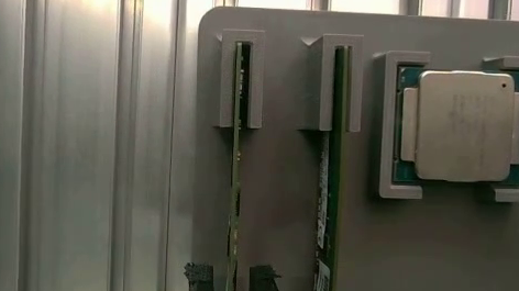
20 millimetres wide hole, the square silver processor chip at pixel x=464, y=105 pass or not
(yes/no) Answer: No.
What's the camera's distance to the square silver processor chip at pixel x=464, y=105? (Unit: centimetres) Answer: 16.7 centimetres.
